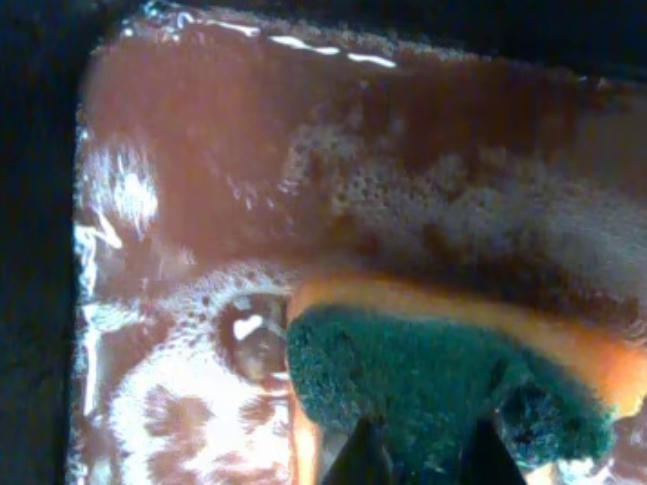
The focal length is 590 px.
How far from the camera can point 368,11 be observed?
0.089m

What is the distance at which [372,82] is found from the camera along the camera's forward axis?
0.090 m

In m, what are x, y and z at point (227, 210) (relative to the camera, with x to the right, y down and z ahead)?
(-0.015, -0.005, 0.099)

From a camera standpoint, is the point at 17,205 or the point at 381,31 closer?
the point at 381,31

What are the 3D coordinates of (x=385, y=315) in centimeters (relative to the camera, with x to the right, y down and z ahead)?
(0.9, 1.1, 8.6)

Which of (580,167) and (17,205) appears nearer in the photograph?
(580,167)

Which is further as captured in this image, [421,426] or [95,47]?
[95,47]

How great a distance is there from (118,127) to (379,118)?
43 mm

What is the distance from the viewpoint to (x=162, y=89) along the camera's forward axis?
0.321 feet

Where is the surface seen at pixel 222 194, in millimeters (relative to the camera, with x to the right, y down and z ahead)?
(-16, -8, 98)

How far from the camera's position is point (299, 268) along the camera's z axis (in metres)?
0.098

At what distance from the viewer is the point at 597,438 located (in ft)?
0.283

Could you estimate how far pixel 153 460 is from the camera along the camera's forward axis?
0.367 ft

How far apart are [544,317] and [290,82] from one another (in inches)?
2.13

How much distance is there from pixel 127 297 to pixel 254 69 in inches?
1.75

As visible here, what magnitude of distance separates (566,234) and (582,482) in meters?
0.044

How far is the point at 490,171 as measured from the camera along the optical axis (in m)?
0.089

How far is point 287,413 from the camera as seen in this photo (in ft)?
0.339

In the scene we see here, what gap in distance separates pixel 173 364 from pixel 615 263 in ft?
0.249

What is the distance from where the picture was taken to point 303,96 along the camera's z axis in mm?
93

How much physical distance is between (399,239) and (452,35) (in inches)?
1.27
